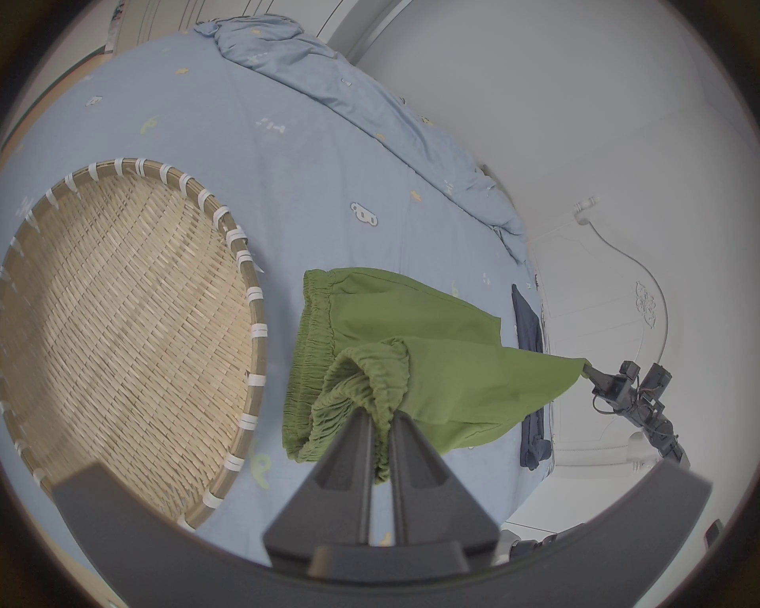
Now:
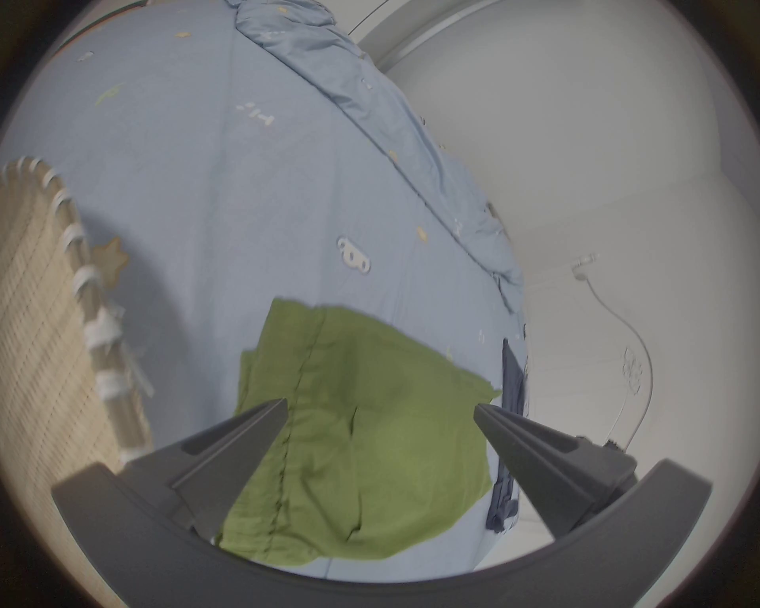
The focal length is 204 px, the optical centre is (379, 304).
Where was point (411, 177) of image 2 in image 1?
[399, 152]
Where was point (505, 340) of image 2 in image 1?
[513, 285]
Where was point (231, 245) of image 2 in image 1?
[282, 213]
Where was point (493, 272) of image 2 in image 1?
[493, 225]
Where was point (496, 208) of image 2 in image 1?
[491, 168]
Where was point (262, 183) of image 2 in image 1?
[291, 173]
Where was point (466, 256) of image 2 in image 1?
[461, 212]
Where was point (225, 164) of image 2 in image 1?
[263, 164]
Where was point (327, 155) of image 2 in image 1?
[329, 147]
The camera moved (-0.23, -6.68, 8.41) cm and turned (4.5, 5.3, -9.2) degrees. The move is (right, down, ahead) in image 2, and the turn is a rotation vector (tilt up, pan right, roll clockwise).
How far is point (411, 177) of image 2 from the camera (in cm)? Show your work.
Match in image 1: (399, 152)
Lens distortion: too large to triangulate
Depth: about 39.8 cm
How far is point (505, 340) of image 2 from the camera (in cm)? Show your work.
Match in image 1: (513, 285)
Lens distortion: too large to triangulate
Depth: about 65.1 cm
